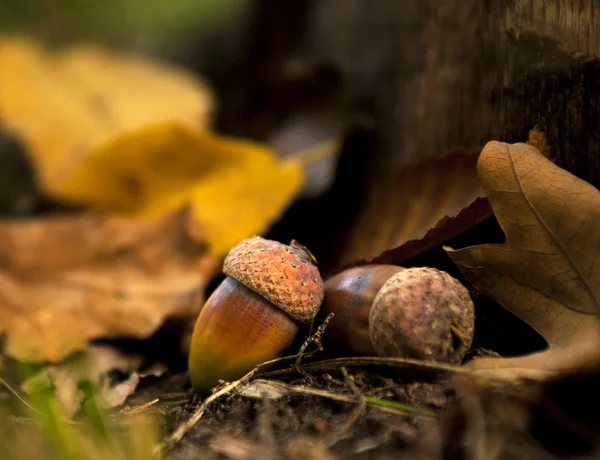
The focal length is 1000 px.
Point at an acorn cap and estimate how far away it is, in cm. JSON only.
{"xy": [278, 275], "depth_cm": 15.0}
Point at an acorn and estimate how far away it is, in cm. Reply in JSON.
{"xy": [253, 311], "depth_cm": 15.2}
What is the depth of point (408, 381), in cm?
13.9
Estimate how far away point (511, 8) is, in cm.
16.0
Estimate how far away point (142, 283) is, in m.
0.223
